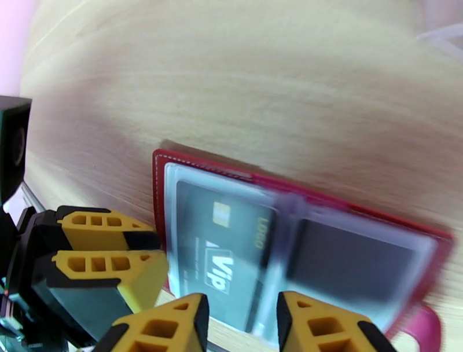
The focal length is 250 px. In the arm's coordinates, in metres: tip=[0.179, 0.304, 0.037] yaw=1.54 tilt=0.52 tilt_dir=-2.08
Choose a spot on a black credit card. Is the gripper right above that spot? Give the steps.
Black credit card: pixel (224, 230)
Spot straight below the gripper: (269, 271)
Error right in the image ~ -0.024 m
Error up in the image ~ 0.017 m
Image right, in the arm's axes = (cos(yaw), sin(yaw)) = (cos(1.54), sin(1.54)) = (0.031, 1.000)
Image up, in the arm's axes = (-sin(yaw), cos(yaw)) = (-1.000, 0.031)
Move = error right * image right + error up * image up = -0.024 * (0.031, 1.000) + 0.017 * (-1.000, 0.031) = (-0.018, -0.023) m
New position = tip + move = (0.179, 0.304) + (-0.018, -0.023) = (0.161, 0.281) m
Distance to move = sqrt((-0.018)**2 + (-0.023)**2) = 0.029 m
Lined up (within 0.02 m)? 0.029 >= 0.02, so no
